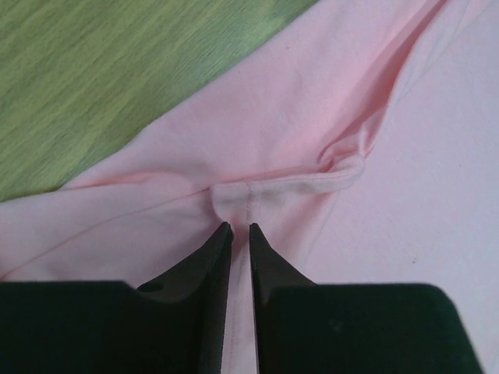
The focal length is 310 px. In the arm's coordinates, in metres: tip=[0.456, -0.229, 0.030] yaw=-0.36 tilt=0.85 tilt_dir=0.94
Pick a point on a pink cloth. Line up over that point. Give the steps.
Pink cloth: at (262, 148)
Going straight down, the gripper lands at: (239, 224)
Error right in the picture ≈ 0.012 m
Error up in the picture ≈ 0.037 m
Picture right, in the arm's axes = (cos(yaw), sin(yaw)) = (cos(-0.36), sin(-0.36)) = (0.936, -0.352)
Picture up, in the arm's axes = (-sin(yaw), cos(yaw)) = (0.352, 0.936)
Move = error right × picture right + error up × picture up = 0.012 × (0.936, -0.352) + 0.037 × (0.352, 0.936) = (0.024, 0.030) m
Target = tip + move = (0.456, -0.229) + (0.024, 0.030) = (0.480, -0.199) m
Distance to move = √(0.024² + 0.030²) = 0.038 m
Lined up to begin with (within 0.02 m)? 0.038 ≥ 0.02, so no
